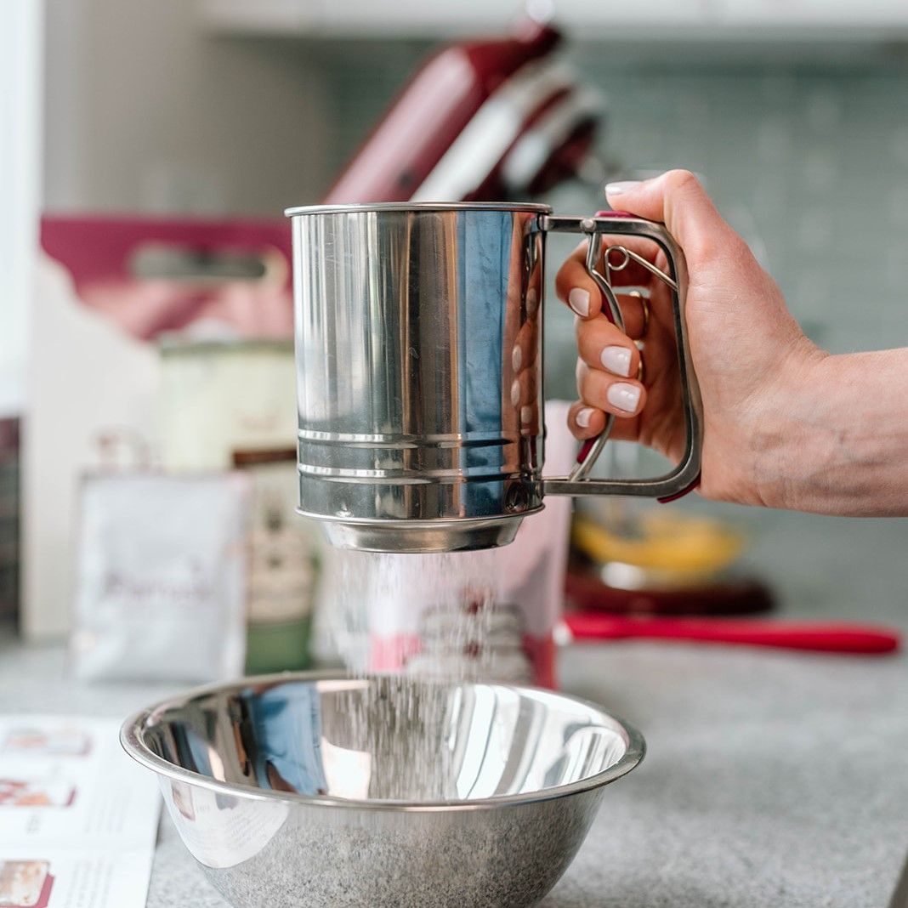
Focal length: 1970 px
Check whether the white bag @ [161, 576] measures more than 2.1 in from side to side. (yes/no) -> yes
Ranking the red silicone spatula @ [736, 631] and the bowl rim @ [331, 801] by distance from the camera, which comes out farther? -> red silicone spatula
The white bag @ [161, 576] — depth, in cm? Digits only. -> 117.7
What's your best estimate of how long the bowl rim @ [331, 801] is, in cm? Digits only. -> 19.9
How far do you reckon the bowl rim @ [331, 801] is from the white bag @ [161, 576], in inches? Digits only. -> 18.4
